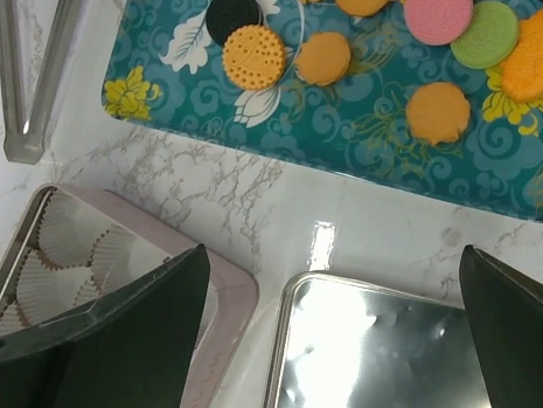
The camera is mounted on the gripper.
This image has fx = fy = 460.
Say whether the tray at (520, 163) is left of the gripper.
A: Yes B: No

B: No

Tell me how much farther the gripper must advance to line up with the tray at (520, 163).
A: 21.1 cm B: 34.6 cm C: 12.9 cm D: 56.7 cm

C: 12.9 cm

